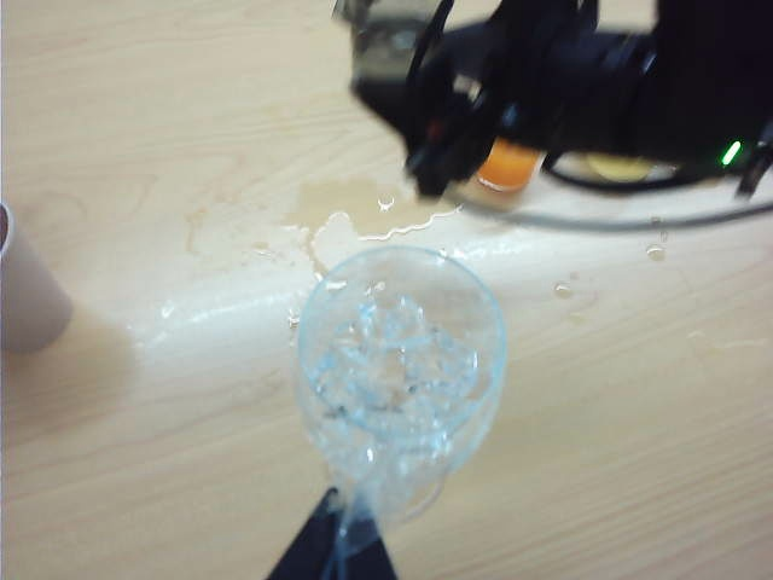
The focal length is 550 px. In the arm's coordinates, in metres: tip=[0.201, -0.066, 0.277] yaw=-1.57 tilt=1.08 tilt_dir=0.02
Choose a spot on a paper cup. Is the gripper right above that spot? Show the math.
Paper cup: at (36, 307)
Spot straight below the gripper: below the image
Gap right in the image ≈ -0.222 m
Gap up in the image ≈ 0.153 m
Image right, in the arm's axes = (cos(yaw), sin(yaw)) = (cos(-1.57), sin(-1.57)) = (0.001, -1.000)
Image up, in the arm's axes = (-sin(yaw), cos(yaw)) = (1.000, 0.001)
Move = gap right × image right + gap up × image up = -0.222 × (0.001, -1.000) + 0.153 × (1.000, 0.001) = (0.153, 0.222) m
New position = tip + move = (0.201, -0.066) + (0.153, 0.222) = (0.354, 0.156) m
Distance to move = √(0.153² + 0.222²) = 0.270 m
Lined up (within 0.02 m)? 0.270 ≥ 0.02, so no
